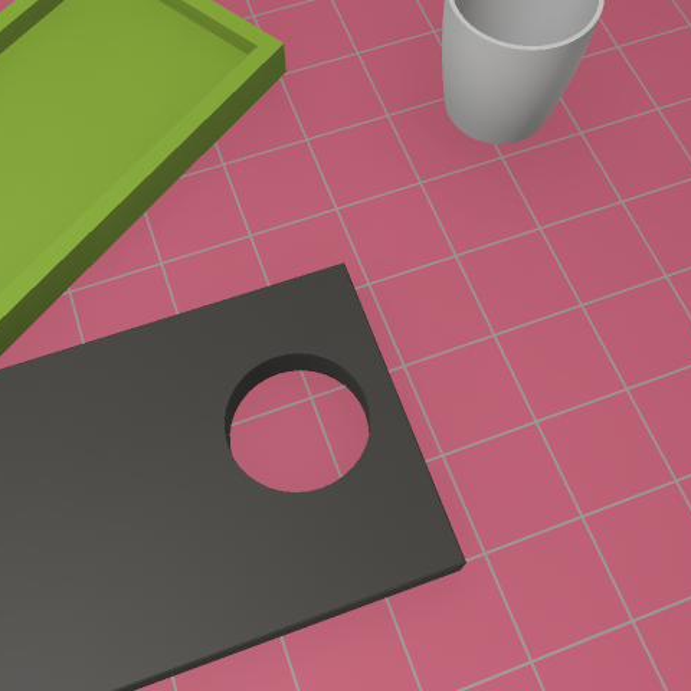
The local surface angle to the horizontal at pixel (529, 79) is 87°.
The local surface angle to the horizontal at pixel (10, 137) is 0°.
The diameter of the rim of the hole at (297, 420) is 4.3 cm.
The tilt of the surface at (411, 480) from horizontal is 0°.
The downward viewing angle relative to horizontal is 66°.
